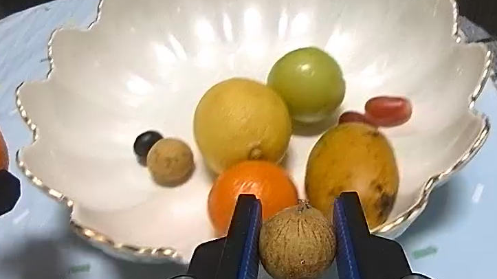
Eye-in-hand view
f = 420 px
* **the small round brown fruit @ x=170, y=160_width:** 2.8cm
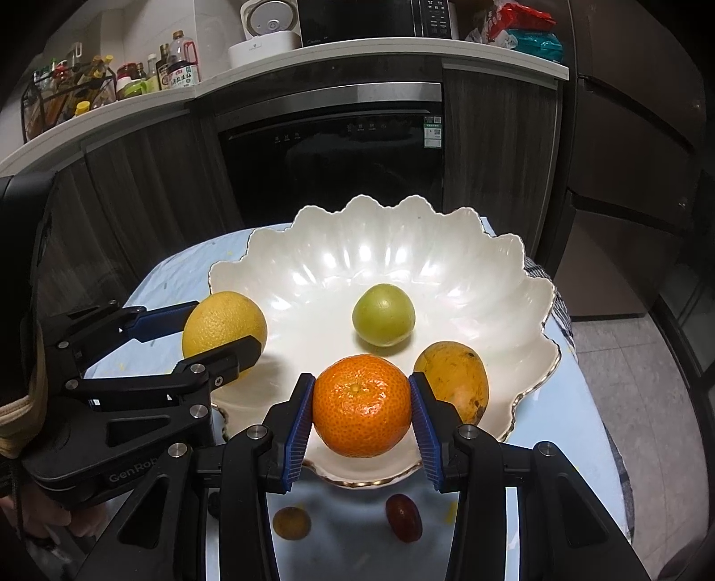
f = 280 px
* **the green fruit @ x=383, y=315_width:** 4.7cm
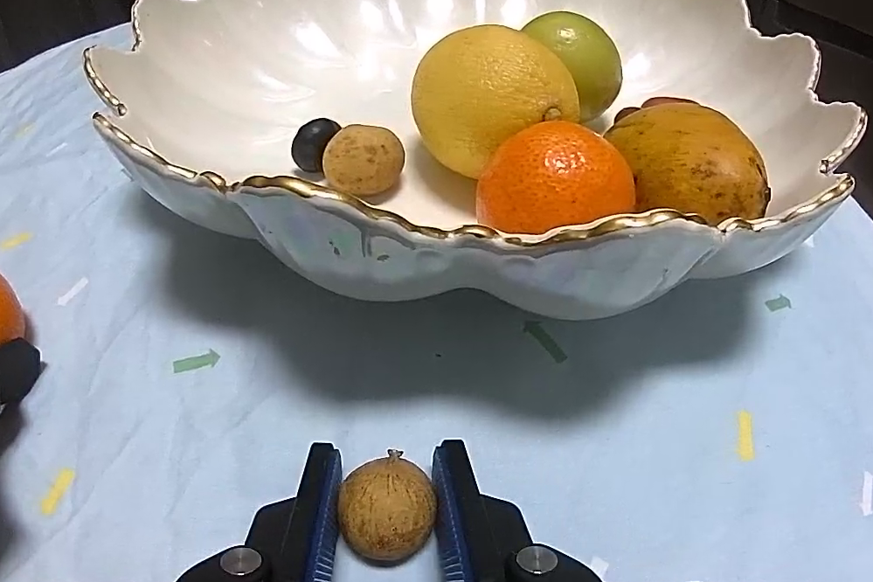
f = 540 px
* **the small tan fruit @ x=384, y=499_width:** 2.2cm
